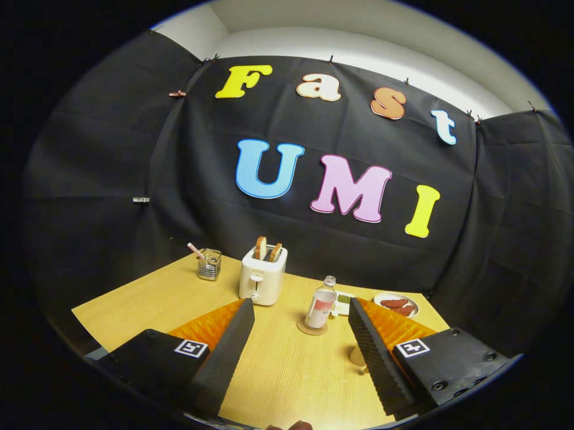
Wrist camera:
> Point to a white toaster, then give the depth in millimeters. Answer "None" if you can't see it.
(262, 278), 529mm
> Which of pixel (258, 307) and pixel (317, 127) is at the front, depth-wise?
Pixel (258, 307).
